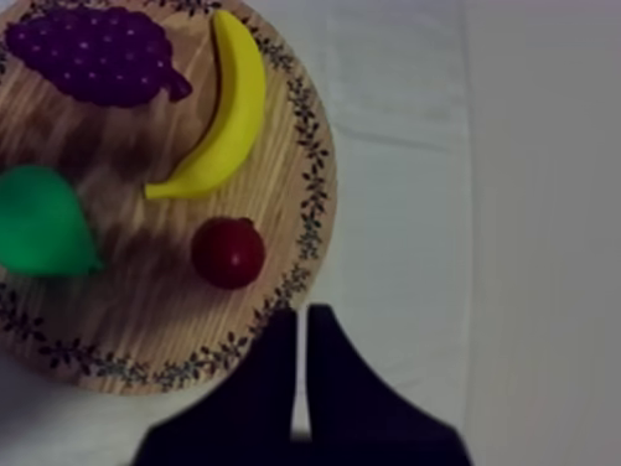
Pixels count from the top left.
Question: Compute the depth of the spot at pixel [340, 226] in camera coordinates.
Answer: 16.1 in

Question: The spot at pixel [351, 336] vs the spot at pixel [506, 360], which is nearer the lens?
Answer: the spot at pixel [351, 336]

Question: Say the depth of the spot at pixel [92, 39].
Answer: 9.9 in

